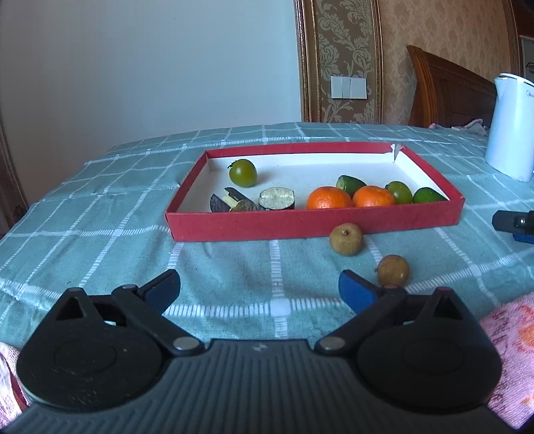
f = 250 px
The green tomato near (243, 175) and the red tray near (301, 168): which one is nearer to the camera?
the green tomato
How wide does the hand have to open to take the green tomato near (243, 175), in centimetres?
Close to 3.5 cm.
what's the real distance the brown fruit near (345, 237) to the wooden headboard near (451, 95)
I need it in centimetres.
approx 140.2 cm
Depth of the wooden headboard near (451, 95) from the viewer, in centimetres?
The wooden headboard near (451, 95) sits about 94.5 cm away.
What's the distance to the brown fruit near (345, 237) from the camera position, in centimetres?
It's about 19.1 cm away.
